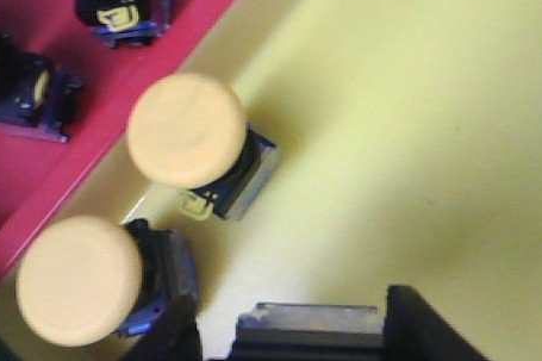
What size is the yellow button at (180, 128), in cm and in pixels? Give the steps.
Real span ~ 3.8 cm
Endpoints: (132, 112), (241, 148)
Apparent span = sqrt((241 - 132)**2 + (148 - 112)**2) = 115 px
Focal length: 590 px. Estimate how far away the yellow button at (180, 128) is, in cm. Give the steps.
Depth = focal length * real span / apparent span = 590 * 3.8 / 115 = 19.5 cm
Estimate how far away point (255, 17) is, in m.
0.262
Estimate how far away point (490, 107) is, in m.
0.252
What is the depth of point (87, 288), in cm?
17.8
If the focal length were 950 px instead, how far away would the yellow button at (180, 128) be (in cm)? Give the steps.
Depth = focal length * real span / apparent span = 950 * 3.8 / 115 = 31.4 cm
